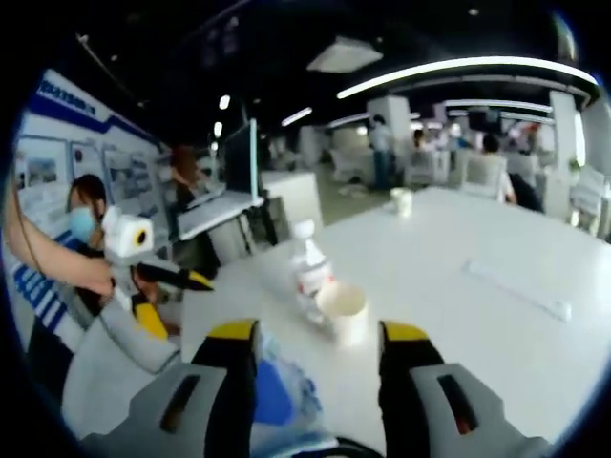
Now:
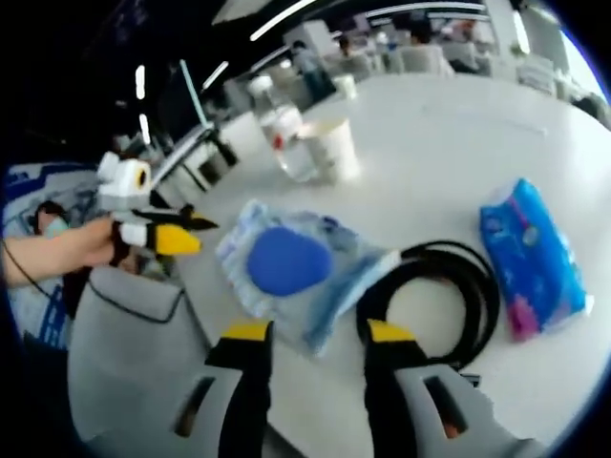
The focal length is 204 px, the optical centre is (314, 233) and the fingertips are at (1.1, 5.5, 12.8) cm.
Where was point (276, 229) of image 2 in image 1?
[267, 364]
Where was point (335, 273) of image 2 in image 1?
[290, 427]
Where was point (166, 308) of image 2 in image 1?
[159, 362]
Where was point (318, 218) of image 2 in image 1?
[303, 376]
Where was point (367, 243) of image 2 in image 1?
[322, 422]
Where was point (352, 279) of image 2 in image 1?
[296, 442]
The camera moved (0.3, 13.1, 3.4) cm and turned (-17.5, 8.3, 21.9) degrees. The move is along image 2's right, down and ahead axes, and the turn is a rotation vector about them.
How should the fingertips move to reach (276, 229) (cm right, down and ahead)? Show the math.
Same point in image 1: (267, 364)
Lens distortion: too large to triangulate
Depth ≈ 24.2 cm
Right of the camera = (x − centre x) × depth ÷ focal length = (276 − 314) × 24.2 ÷ 204 = -4.5 cm
Down from the camera = (y − centre y) × depth ÷ focal length = (229 − 233) × 24.2 ÷ 204 = -0.5 cm
From the fingertips = (right, down, depth) − fingertips = (-4.5, -0.5, 24.2) − (1.1, 5.5, 12.8) = (-5.6, -6.0, 11.4) cm
Between the fingers? no
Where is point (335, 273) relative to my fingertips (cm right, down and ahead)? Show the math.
Same point in image 1: (290, 427)
Lens distortion: too large to triangulate
Depth ≈ 17.3 cm
Right of the camera = (x − centre x) × depth ÷ focal length = (335 − 314) × 17.3 ÷ 204 = 1.8 cm
Down from the camera = (y − centre y) × depth ÷ focal length = (273 − 233) × 17.3 ÷ 204 = 3.4 cm
From the fingertips = (right, down, depth) − fingertips = (1.8, 3.4, 17.3) − (1.1, 5.5, 12.8) = (0.7, -2.1, 4.5) cm
Between the fingers? no
